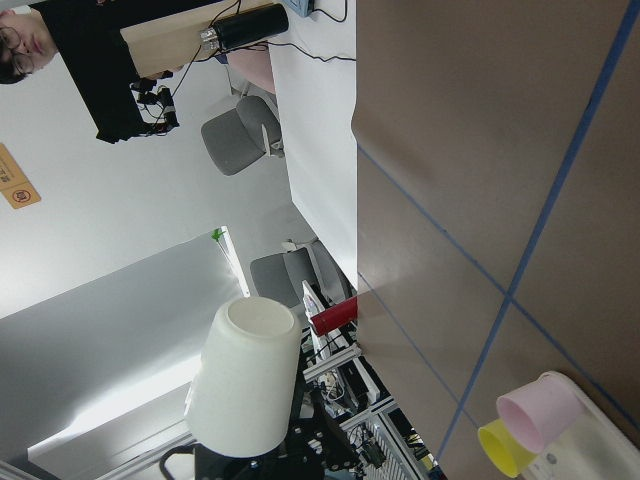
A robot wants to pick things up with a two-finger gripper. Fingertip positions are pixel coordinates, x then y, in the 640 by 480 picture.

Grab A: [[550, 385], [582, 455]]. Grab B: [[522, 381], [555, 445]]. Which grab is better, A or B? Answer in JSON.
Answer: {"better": "B", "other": "slips"}

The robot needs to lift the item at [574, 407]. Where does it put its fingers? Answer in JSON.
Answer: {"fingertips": [[512, 382], [561, 446]]}

